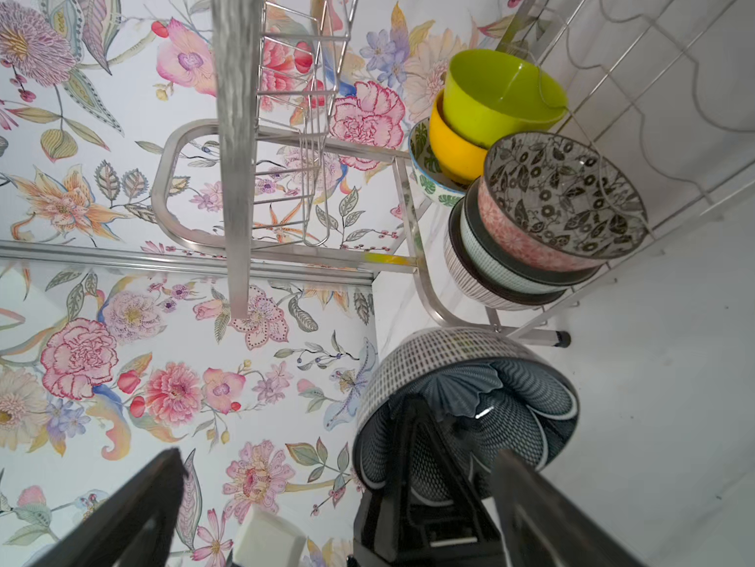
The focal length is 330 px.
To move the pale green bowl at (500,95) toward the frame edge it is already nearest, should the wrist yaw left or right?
Left
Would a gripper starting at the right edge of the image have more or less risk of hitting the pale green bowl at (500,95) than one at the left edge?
More
